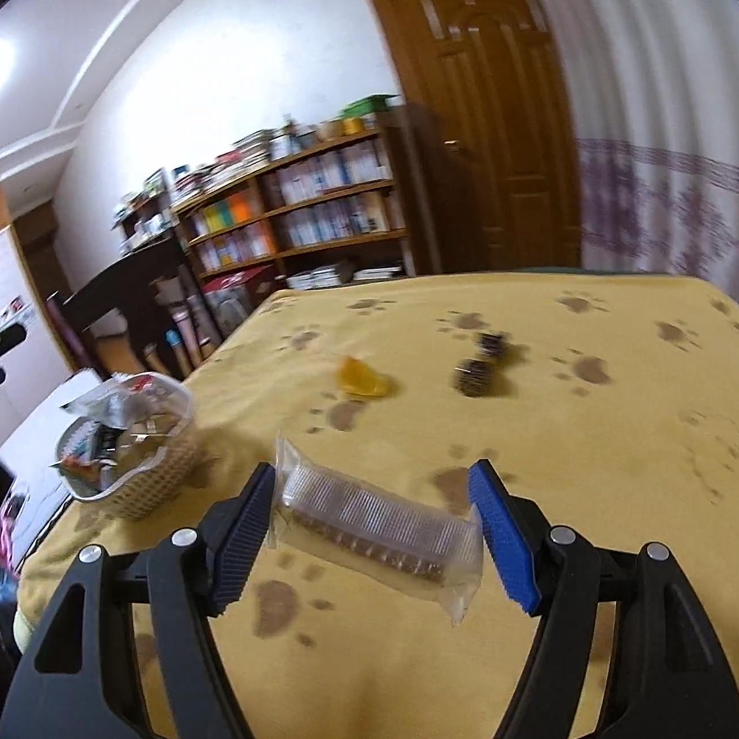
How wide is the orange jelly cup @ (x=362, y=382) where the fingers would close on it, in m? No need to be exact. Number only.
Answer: 0.03
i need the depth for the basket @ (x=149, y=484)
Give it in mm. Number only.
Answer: 256
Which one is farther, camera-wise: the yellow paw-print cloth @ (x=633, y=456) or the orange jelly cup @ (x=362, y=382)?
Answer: orange jelly cup
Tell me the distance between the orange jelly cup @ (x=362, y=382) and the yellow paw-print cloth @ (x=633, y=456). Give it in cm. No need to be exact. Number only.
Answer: 26
